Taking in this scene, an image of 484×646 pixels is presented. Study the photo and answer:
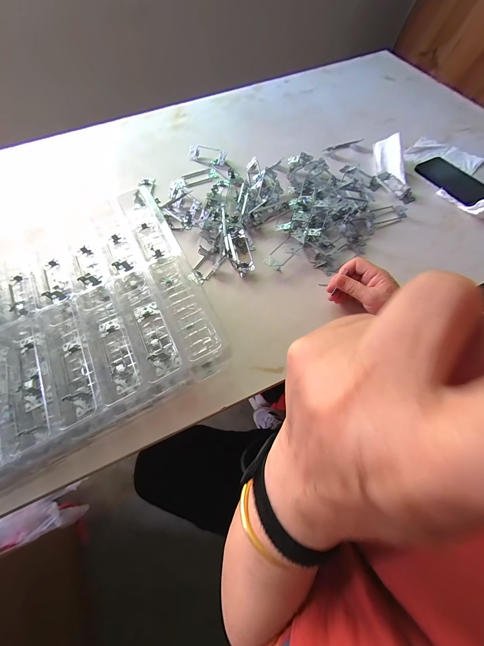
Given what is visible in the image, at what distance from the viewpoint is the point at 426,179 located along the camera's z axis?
0.568 meters

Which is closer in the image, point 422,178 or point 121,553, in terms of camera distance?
point 422,178

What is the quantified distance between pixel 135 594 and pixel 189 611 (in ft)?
0.795

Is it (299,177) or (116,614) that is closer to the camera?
(299,177)

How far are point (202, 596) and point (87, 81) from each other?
7.432ft

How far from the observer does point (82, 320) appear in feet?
1.158

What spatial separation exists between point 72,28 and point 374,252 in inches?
52.65

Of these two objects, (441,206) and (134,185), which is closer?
(441,206)

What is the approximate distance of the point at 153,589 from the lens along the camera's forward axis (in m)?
1.001

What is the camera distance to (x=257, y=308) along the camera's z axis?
458mm

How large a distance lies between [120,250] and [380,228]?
515 millimetres

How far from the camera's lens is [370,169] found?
2.051 ft

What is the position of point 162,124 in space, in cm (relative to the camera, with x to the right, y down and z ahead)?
(-23.5, -58.6, 71.8)

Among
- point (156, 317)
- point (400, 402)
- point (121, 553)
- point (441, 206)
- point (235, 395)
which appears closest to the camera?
point (400, 402)

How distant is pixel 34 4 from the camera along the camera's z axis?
34.50 inches

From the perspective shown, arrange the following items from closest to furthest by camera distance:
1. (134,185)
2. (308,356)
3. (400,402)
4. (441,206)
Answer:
(400,402) < (308,356) < (441,206) < (134,185)

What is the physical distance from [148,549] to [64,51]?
2.056m

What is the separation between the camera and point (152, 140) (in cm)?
68.1

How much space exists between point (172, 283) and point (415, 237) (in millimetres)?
507

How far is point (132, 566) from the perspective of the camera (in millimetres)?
1012

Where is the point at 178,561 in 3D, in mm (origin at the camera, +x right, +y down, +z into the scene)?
(-286, 1071, 1093)

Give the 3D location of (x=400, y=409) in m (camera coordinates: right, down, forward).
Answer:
(0.045, 0.024, 0.068)

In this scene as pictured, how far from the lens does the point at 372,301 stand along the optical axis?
381mm
